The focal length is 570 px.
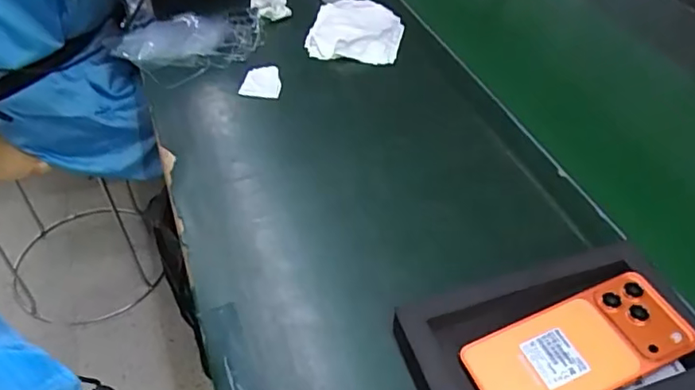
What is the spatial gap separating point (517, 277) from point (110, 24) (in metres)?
0.817

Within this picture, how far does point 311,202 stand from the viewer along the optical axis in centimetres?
58.2

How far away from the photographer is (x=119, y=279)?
1.380 m

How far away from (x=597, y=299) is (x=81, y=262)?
131.4 centimetres

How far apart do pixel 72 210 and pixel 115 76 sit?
0.630 m

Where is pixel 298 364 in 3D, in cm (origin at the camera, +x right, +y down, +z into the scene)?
(-3.9, 13.5, 44.5)

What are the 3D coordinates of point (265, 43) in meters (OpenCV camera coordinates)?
(-0.109, -0.202, 0.772)

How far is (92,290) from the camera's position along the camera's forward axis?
138.8 cm

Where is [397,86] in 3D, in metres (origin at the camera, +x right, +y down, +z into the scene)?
(0.064, -0.136, 0.718)

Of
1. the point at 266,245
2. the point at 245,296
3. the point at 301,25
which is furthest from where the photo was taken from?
the point at 301,25

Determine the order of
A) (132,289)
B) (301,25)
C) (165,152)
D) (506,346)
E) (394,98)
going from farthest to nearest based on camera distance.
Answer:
1. (132,289)
2. (301,25)
3. (394,98)
4. (165,152)
5. (506,346)

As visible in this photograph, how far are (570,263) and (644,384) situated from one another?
0.377ft

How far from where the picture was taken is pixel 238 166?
0.616 m

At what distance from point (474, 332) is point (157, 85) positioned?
48.4 cm

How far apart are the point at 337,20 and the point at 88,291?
99.8cm

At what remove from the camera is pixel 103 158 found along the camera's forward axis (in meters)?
1.027

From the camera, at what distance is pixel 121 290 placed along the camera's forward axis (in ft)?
4.483

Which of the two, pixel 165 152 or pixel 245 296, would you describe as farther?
pixel 165 152

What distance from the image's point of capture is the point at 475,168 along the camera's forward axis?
23.44 inches

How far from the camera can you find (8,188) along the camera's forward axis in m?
1.391

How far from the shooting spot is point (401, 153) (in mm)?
620

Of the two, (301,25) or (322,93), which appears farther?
(301,25)
